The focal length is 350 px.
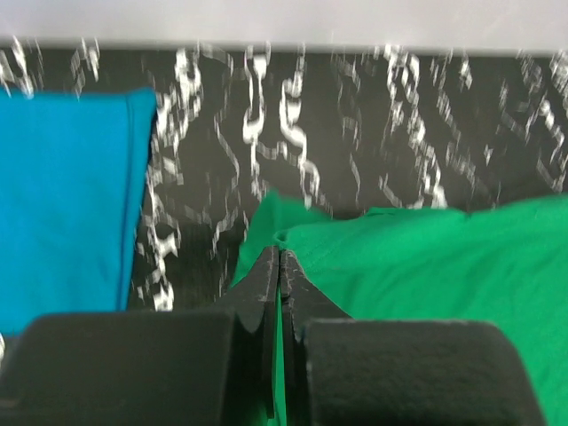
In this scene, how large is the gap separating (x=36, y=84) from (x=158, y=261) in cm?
20.9

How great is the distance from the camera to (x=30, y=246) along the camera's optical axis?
0.283 m

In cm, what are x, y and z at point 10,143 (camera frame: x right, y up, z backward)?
(-23.9, 6.3, -29.7)

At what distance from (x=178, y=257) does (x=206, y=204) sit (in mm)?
55

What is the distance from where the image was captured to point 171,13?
0.321 meters

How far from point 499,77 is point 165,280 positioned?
0.436 metres

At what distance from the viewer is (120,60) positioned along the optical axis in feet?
1.133

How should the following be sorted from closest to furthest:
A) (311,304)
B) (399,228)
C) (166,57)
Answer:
1. (311,304)
2. (399,228)
3. (166,57)

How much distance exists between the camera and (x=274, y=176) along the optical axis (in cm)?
34.1

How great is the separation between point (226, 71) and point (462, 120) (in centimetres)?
26.6

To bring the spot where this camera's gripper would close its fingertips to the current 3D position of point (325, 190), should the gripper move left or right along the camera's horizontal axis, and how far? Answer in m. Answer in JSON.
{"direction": "right", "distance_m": 0.042}

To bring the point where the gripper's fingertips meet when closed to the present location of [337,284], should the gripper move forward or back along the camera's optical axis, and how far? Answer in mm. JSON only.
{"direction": "forward", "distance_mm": 174}

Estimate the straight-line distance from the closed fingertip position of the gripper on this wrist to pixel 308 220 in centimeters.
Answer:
18.2

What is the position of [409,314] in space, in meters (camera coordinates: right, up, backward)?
(0.121, -0.096, -0.336)

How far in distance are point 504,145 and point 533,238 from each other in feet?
0.350

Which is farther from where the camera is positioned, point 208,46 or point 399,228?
point 208,46

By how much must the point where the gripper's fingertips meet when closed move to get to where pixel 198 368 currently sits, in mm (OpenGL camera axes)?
(-6, 5, 118)

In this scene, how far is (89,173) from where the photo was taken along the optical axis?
30.2 centimetres

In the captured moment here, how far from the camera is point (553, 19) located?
0.371 meters

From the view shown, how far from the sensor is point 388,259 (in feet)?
1.095

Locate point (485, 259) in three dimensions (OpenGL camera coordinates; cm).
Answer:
(20.7, -4.5, -35.5)

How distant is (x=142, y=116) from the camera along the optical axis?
1.061 feet

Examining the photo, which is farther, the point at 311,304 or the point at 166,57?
the point at 166,57

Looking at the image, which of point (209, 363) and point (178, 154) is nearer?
point (209, 363)

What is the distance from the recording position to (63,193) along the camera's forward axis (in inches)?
11.63

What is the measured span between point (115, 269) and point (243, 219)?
4.64 inches

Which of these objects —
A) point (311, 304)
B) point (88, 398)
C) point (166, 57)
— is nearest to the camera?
point (88, 398)
